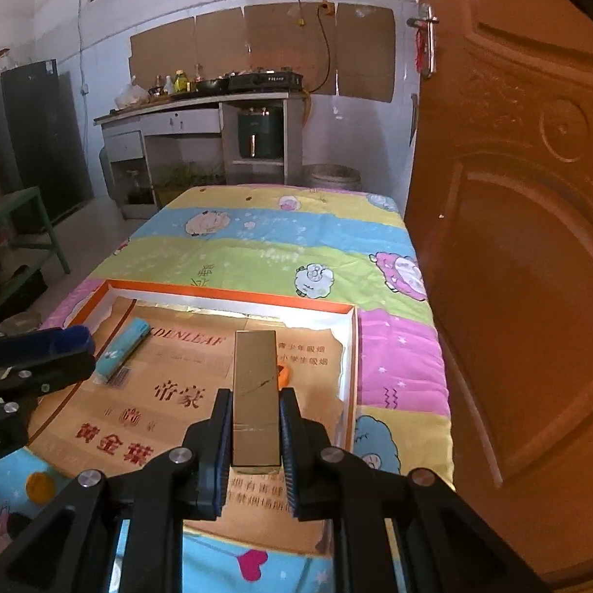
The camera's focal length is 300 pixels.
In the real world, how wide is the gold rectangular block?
1.8 cm
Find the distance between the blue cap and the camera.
16.2 cm
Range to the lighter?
28.7 cm
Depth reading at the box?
25.3 cm
